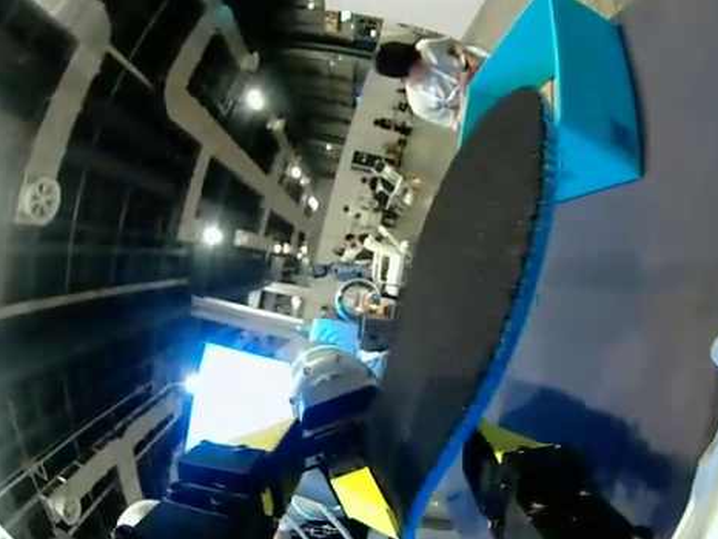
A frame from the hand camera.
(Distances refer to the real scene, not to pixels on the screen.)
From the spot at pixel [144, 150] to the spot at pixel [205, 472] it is 607 cm.
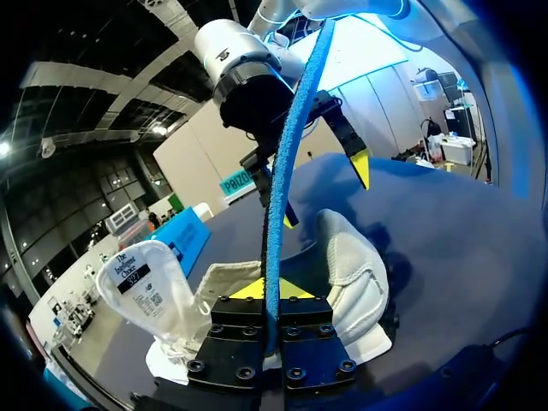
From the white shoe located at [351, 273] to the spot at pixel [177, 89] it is 674 cm.
